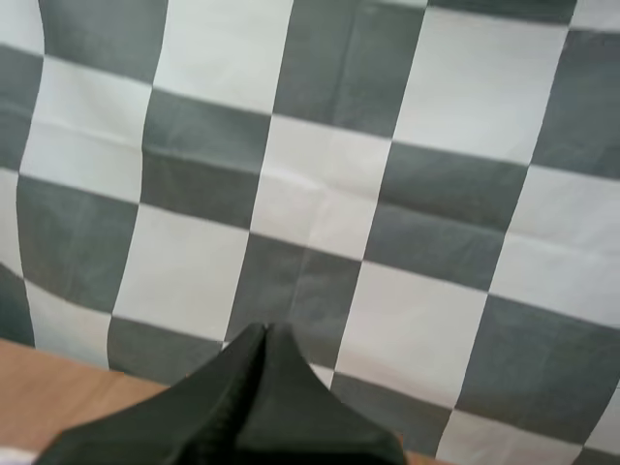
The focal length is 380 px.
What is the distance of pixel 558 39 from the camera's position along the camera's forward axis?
41.1cm

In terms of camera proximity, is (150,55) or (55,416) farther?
(150,55)

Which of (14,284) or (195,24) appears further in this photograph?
(14,284)

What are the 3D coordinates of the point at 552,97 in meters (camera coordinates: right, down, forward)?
(0.271, -0.157, 0.418)

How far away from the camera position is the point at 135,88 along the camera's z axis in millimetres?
472

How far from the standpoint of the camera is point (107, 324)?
1.681ft

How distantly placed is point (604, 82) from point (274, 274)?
1.451 feet

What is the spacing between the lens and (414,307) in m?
0.474

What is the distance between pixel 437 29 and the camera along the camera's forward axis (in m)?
0.432

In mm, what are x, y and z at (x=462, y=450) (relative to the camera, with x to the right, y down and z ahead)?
(197, 282, 489)

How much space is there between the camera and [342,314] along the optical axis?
0.493 m

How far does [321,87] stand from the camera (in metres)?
0.459

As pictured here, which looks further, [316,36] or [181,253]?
[181,253]

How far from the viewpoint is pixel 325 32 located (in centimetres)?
44.8

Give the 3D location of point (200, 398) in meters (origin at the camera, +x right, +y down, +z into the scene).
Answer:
(-0.020, 0.029, 0.066)

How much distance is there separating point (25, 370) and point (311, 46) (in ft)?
1.796

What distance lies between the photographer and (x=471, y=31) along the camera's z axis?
0.426 metres

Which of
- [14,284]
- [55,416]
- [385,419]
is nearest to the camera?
[55,416]

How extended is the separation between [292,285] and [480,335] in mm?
245

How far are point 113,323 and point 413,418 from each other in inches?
16.66

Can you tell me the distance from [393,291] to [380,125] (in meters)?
0.207

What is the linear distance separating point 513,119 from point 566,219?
0.130 m

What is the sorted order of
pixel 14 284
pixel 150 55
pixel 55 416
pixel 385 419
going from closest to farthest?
pixel 55 416 < pixel 150 55 < pixel 385 419 < pixel 14 284
